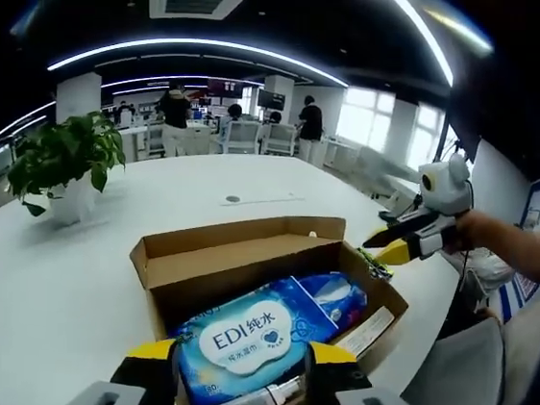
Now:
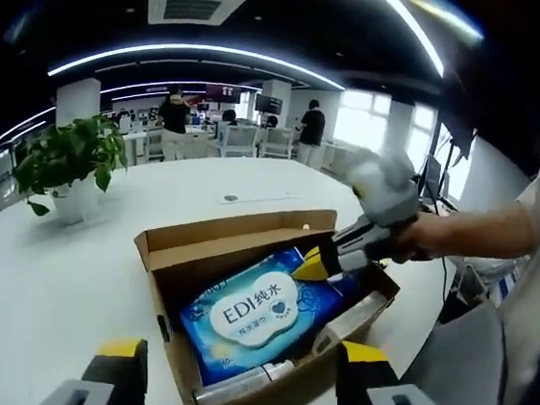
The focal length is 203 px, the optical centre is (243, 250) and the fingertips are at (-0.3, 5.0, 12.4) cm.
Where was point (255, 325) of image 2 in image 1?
[245, 353]
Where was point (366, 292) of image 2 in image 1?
[373, 310]
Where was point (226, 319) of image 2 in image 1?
[215, 345]
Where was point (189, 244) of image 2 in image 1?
[190, 251]
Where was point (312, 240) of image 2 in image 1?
[316, 257]
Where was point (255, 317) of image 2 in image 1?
[246, 344]
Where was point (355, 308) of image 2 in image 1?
[362, 328]
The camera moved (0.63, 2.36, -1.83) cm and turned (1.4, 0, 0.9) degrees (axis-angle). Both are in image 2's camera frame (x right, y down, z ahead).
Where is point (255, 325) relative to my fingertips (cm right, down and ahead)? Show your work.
Same point in image 1: (245, 353)
Lens distortion: too large to triangulate
Depth: about 21.3 cm
Right of the camera: about 1.3 cm
Down from the camera: about 8.3 cm
Offset = (right, down, depth) - fingertips = (1.3, 8.3, 21.3) - (-0.3, 5.0, 12.4) = (1.6, 3.3, 8.9) cm
Between the fingers? no
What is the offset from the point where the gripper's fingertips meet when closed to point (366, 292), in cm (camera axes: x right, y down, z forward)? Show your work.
Same point in image 1: (373, 310)
Lens distortion: too large to triangulate
Depth: about 26.7 cm
Right of the camera: about 19.1 cm
Down from the camera: about 6.6 cm
Offset = (right, down, depth) - fingertips = (19.1, 6.6, 26.7) - (-0.3, 5.0, 12.4) = (19.4, 1.6, 14.3) cm
Between the fingers? no
